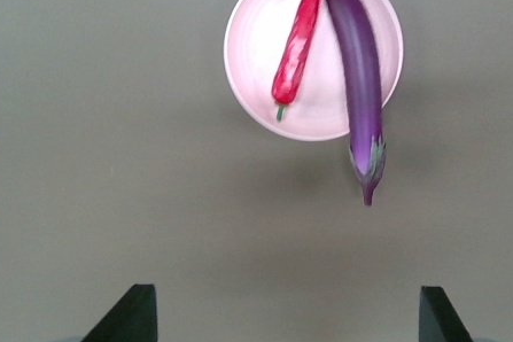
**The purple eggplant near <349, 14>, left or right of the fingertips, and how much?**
I'd say 42 millimetres right.

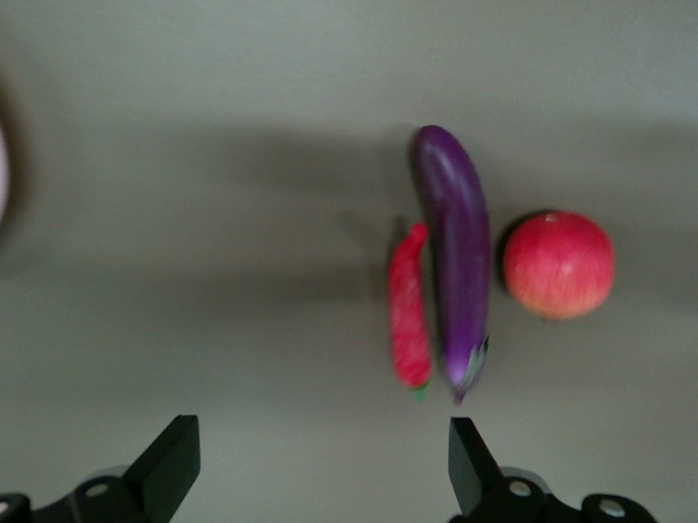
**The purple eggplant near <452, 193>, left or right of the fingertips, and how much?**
I'd say 78 millimetres right.

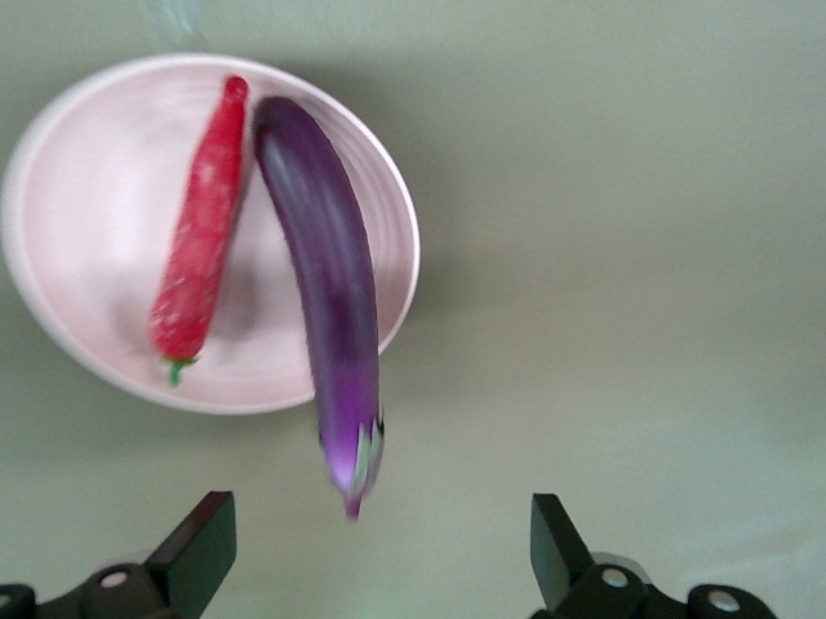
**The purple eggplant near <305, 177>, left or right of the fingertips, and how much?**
I'd say 41 millimetres left.

